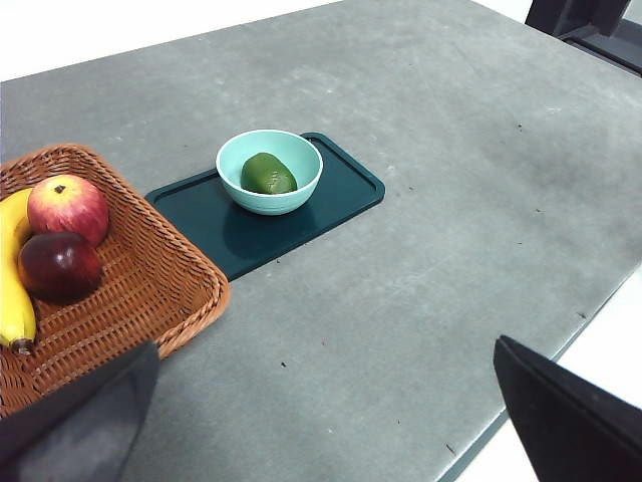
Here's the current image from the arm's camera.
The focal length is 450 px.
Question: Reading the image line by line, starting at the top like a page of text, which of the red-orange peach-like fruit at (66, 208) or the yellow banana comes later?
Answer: the yellow banana

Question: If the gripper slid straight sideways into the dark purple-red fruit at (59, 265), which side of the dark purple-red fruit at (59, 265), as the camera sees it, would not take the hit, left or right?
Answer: left

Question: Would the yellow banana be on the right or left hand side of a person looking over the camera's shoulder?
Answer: left

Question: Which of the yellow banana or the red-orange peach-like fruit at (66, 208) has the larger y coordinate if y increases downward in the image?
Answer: the yellow banana

